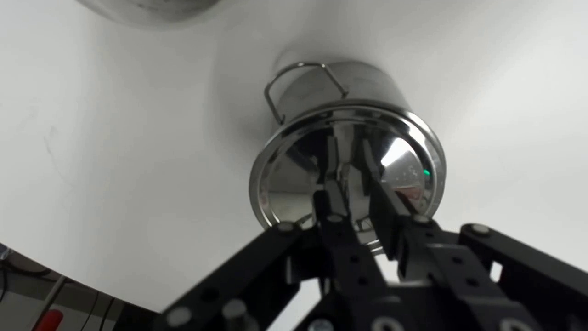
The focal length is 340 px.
[request] is the lid at column 294, row 184 further away than 400 millimetres from cam
Write 1 for yes and 0 for no.
[reply] 0
[request] What's the range from the camera to the surface at column 376, row 295 (millimetres)?
[reply] 82 millimetres
[request] Next: the surface at column 62, row 186 or the surface at column 154, row 304, which is closer to the camera?
[reply] the surface at column 62, row 186
[request] How far from the camera would you say the surface at column 189, row 294 is (millimetres)?
[reply] 88 millimetres
[request] What depth does the camera see the surface at column 529, row 231 at (millimetres)?
[reply] 292 millimetres
[request] From this vantage point, how far off is the surface at column 102, row 155 (millimetres)?
[reply] 258 millimetres
